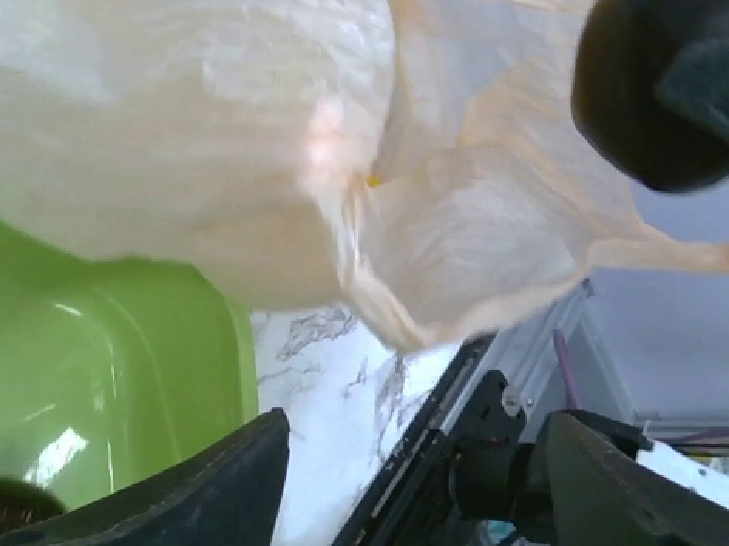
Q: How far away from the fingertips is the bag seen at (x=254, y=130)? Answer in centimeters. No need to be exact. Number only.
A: 8
